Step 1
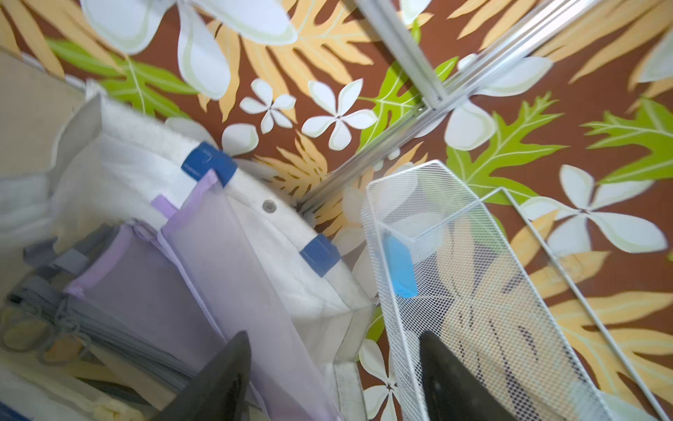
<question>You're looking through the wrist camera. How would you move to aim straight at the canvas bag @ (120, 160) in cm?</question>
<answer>left by 17.7cm, up by 3.5cm</answer>
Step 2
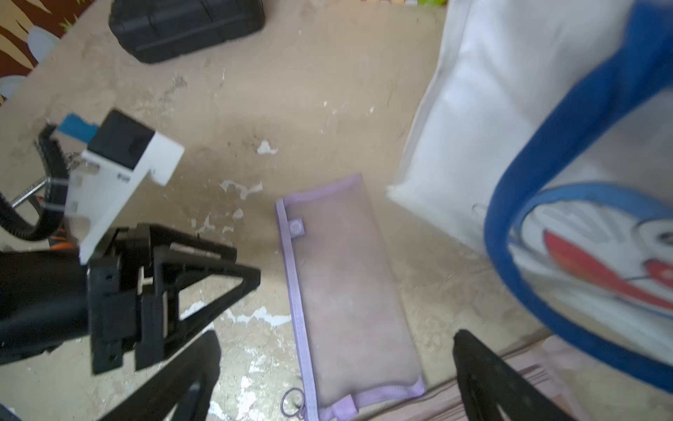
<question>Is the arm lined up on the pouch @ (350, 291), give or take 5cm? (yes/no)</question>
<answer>no</answer>
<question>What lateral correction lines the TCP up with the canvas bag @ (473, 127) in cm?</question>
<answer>right by 8.5cm</answer>
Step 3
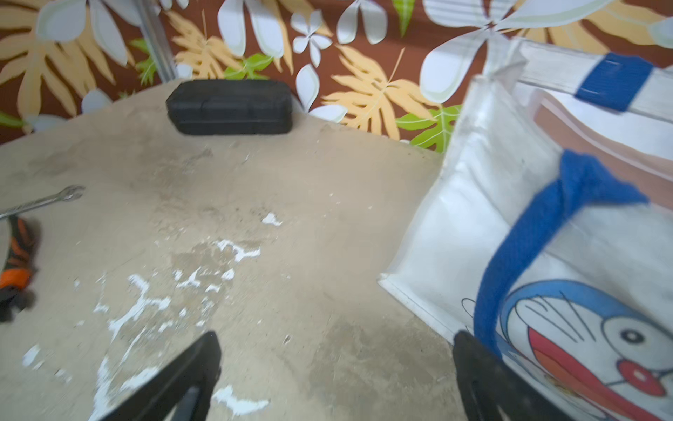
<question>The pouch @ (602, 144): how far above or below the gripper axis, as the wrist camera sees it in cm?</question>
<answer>up by 4.1cm</answer>
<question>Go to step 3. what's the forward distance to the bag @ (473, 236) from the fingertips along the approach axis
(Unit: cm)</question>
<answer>approx. 9.3cm</answer>
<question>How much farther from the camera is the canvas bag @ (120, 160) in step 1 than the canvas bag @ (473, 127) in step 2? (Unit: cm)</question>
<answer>4.6cm</answer>
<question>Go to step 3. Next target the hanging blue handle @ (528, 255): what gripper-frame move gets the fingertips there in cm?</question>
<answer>right by 10.2cm, up by 1.2cm, forward by 4.0cm</answer>
